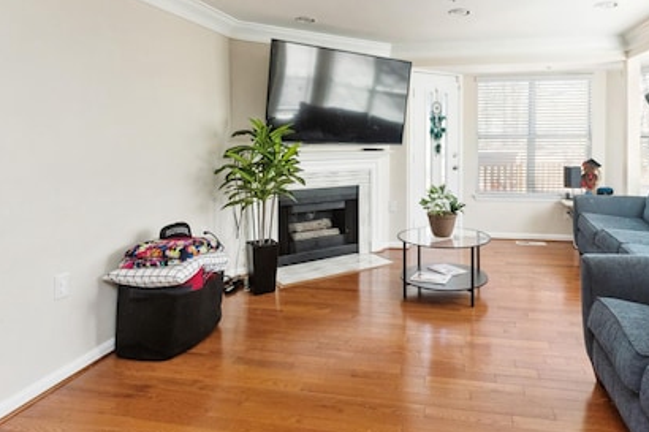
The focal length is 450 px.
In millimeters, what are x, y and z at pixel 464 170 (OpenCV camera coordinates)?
(1859, -609, 5721)

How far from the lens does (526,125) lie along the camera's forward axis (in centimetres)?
548

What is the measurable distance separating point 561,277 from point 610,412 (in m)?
2.17

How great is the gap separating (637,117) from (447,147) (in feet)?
7.06

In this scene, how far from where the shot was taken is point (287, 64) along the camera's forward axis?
4.00 metres

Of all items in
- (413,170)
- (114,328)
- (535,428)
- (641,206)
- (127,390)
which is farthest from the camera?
(413,170)

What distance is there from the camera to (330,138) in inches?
178

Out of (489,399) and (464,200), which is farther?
(464,200)

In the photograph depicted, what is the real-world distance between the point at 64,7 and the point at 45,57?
317mm

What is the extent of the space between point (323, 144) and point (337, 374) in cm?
259

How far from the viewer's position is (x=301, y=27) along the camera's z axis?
13.8 feet

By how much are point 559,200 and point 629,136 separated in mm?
1220

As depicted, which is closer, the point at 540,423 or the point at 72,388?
the point at 540,423

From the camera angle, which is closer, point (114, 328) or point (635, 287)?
point (635, 287)

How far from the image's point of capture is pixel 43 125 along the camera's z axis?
8.24 feet

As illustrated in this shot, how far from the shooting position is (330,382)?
251 cm

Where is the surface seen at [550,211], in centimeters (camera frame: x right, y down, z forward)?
(290, -6, 546)

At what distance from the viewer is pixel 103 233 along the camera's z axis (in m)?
2.96

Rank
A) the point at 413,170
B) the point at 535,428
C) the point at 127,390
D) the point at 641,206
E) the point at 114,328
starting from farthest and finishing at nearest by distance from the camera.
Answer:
the point at 413,170 → the point at 641,206 → the point at 114,328 → the point at 127,390 → the point at 535,428

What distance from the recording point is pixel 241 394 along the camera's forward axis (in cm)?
246

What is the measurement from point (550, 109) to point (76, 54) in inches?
199

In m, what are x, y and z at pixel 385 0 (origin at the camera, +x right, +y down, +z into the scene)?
(0.48, -1.67, 3.33)

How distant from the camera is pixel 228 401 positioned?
2.41 m
